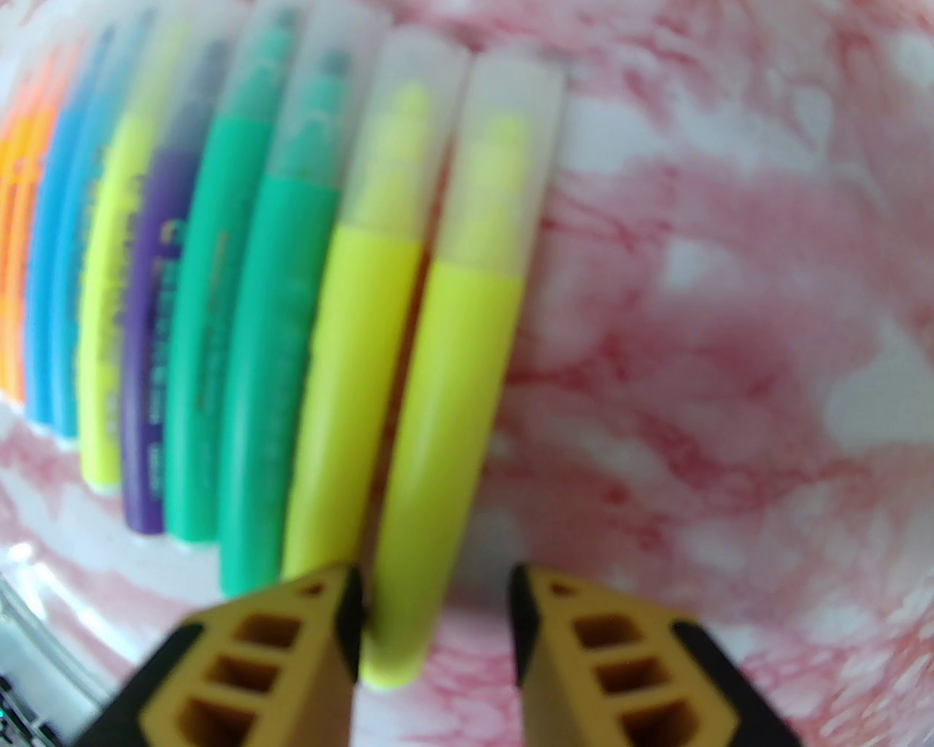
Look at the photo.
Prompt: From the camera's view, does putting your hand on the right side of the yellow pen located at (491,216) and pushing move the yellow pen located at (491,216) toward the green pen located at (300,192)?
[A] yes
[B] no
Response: A

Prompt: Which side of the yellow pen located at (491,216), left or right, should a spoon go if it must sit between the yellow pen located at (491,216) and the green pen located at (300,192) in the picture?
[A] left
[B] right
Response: A

